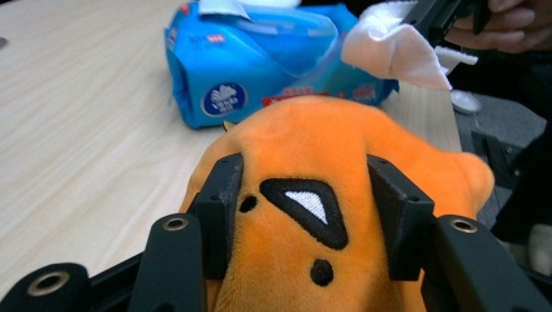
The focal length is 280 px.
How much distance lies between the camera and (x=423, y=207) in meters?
0.07

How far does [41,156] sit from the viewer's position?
21.3 centimetres

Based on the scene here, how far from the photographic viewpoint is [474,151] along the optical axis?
49.27 inches

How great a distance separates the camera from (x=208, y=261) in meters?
0.07

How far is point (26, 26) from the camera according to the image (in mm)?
350

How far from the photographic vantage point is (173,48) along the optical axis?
0.686 ft

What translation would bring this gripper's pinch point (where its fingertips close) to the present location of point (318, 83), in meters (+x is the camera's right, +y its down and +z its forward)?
(0.026, -0.069, 0.127)

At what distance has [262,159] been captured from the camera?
96 millimetres

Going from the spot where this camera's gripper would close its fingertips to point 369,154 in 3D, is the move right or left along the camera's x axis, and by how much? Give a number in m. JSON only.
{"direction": "right", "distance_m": 0.025}

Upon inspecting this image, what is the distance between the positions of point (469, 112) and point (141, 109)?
1609mm

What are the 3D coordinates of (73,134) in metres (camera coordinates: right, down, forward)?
(-0.167, -0.018, 0.232)

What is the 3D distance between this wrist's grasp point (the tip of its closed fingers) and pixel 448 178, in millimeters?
60

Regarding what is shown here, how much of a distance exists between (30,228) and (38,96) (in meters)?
0.15

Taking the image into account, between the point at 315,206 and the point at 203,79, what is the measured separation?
0.522 ft

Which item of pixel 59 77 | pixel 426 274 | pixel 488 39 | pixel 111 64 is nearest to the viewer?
pixel 426 274

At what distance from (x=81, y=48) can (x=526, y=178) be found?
0.58 meters

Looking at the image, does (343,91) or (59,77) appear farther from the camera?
(59,77)

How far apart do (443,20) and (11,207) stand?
0.887ft

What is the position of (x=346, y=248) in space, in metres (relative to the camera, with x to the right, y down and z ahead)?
(0.020, 0.026, 0.080)

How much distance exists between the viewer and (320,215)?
0.278 feet

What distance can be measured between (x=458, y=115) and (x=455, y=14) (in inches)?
61.21

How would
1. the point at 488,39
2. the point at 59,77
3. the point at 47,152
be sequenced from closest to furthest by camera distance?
the point at 488,39
the point at 47,152
the point at 59,77

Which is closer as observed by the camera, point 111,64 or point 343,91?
point 343,91

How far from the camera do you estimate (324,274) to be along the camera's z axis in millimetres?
77

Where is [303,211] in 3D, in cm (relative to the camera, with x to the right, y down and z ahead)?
(0.8, 1.7, 8.5)

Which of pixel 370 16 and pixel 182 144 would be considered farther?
pixel 182 144

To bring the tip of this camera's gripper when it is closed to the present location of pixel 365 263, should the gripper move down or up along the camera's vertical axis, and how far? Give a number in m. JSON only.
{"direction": "down", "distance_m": 0.022}
